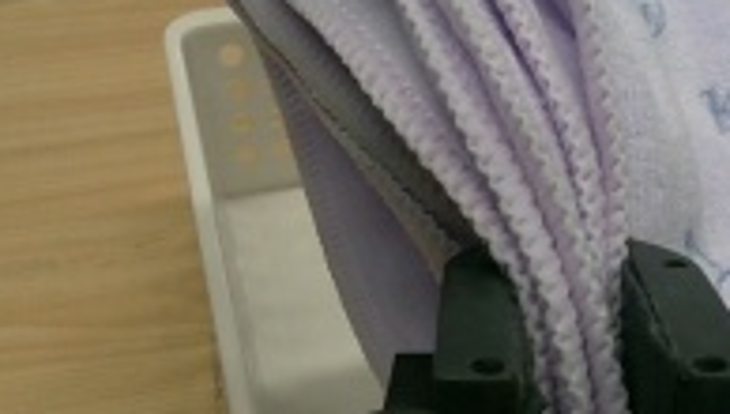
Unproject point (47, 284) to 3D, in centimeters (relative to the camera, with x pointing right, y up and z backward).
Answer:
(-12.0, -3.0, -33.0)

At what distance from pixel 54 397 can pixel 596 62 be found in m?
0.250

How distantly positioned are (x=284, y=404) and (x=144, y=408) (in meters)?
0.047

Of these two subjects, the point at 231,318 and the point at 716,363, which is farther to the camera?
the point at 231,318

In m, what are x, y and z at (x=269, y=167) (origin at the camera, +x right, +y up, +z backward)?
(-0.039, 0.016, -0.358)

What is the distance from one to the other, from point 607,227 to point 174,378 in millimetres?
234

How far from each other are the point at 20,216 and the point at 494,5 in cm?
30.2

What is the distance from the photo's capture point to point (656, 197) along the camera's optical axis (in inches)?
3.95

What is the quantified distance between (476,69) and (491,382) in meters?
0.040

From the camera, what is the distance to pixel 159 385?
0.296 m

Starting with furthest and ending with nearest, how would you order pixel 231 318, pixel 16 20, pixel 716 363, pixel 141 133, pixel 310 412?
pixel 16 20 → pixel 141 133 → pixel 310 412 → pixel 231 318 → pixel 716 363

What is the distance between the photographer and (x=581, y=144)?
9.4cm

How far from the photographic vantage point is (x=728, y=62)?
0.133 metres

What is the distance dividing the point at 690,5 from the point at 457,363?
92 millimetres

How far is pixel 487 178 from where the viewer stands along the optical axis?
91mm

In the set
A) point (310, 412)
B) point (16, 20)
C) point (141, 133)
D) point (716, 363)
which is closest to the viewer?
point (716, 363)

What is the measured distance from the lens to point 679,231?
104 mm

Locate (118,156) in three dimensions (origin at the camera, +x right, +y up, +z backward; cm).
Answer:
(-10.8, 2.2, -38.5)

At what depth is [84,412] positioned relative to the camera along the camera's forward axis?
0.289 meters

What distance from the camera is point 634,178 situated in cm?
9.8

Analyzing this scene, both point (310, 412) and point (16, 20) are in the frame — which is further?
point (16, 20)

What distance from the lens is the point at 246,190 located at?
36.1 centimetres
